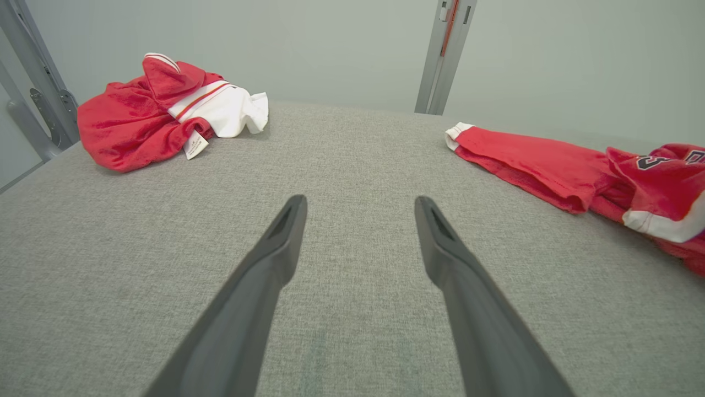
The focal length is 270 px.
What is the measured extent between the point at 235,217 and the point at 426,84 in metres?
0.63

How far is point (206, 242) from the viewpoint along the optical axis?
7.69 inches

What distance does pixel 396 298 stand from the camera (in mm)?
174

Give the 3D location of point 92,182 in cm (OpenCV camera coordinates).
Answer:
(-24.0, -0.7, 24.0)

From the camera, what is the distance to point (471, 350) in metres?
0.06

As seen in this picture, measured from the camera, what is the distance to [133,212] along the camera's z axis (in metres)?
0.21

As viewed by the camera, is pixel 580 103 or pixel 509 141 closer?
pixel 509 141

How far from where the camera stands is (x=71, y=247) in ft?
0.61

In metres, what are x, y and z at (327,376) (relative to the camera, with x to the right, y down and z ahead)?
(-0.013, 0.100, 0.142)

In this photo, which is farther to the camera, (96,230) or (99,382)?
(96,230)

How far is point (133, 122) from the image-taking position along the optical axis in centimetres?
26.2

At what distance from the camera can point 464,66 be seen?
2.139 ft

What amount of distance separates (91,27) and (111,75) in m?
0.12

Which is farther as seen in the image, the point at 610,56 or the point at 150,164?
the point at 610,56

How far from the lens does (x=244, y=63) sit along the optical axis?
2.195 feet

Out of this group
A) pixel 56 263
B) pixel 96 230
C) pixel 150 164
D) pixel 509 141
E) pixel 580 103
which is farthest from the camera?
pixel 580 103

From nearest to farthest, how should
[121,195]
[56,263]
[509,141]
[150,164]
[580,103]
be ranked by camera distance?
[56,263] → [121,195] → [150,164] → [509,141] → [580,103]

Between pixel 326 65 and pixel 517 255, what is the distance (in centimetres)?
61.7

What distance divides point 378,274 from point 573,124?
83.9 cm

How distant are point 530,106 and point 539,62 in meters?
0.11

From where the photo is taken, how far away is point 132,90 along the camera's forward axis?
28.4cm

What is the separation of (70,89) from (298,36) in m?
0.67

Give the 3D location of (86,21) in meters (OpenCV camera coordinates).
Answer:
(-0.643, -0.407, 0.610)
